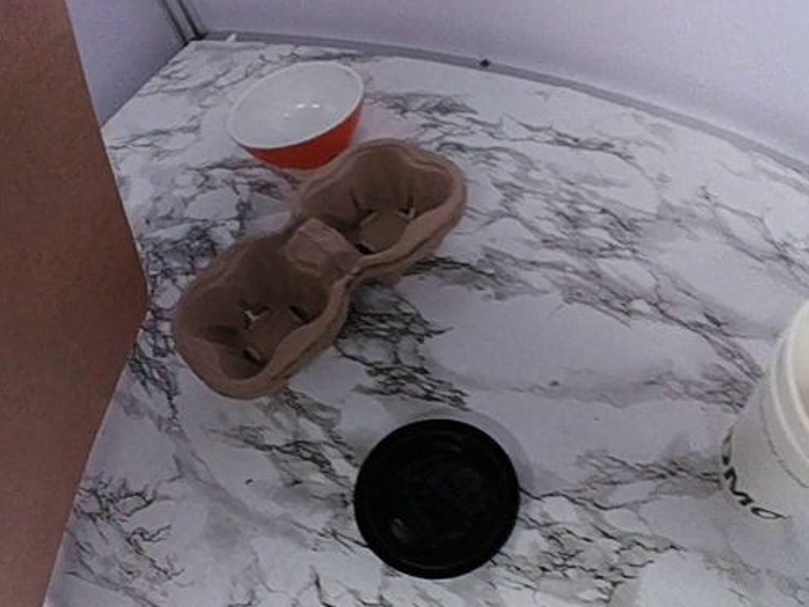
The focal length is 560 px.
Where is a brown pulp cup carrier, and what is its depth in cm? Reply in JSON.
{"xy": [268, 305], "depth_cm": 38.9}
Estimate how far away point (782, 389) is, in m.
0.18
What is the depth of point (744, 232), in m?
0.34
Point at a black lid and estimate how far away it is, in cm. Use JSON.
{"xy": [439, 490], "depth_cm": 31.5}
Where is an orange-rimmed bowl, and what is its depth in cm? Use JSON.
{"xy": [297, 118], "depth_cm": 46.6}
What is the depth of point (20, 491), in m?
0.28
